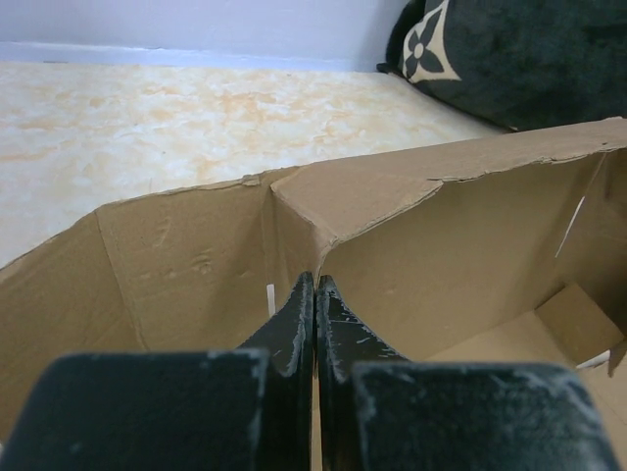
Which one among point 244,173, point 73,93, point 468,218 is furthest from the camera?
point 73,93

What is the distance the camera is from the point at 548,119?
499 millimetres

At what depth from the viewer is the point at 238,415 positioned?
3.1 centimetres

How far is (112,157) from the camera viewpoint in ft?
1.266

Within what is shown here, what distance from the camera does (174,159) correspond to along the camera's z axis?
0.402 m

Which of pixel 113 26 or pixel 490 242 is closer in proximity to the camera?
pixel 490 242

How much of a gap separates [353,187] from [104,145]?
0.347m

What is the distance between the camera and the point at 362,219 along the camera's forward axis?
134mm

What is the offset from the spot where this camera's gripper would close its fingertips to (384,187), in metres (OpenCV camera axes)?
(0.025, -0.038, 0.001)

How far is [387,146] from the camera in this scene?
1.618ft

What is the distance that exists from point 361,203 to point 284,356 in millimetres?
80

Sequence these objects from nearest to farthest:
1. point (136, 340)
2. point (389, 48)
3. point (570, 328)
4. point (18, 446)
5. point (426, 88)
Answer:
1. point (18, 446)
2. point (136, 340)
3. point (570, 328)
4. point (426, 88)
5. point (389, 48)

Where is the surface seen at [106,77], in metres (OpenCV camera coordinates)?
(-0.266, -0.199, 0.475)

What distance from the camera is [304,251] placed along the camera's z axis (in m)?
0.148

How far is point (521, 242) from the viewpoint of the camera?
29.0 cm

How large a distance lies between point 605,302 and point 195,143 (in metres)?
0.427

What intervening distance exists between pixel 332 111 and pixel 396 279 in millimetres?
343

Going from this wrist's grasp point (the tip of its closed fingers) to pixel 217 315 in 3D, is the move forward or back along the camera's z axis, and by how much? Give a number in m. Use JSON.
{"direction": "forward", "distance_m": 0.050}

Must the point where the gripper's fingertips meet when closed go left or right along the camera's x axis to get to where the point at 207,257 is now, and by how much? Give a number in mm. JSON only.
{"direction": "left", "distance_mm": 53}

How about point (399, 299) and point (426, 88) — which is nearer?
point (399, 299)

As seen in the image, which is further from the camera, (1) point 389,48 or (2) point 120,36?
(1) point 389,48

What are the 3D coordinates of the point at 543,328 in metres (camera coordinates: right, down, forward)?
(0.204, 0.083, 0.345)

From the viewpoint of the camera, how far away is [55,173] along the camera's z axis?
0.359 metres

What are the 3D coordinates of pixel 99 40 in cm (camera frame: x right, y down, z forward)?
(-29.4, -26.2, 50.8)

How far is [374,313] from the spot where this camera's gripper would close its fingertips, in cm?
11.1

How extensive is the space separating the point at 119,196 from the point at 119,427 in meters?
0.370

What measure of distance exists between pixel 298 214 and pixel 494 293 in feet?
0.767
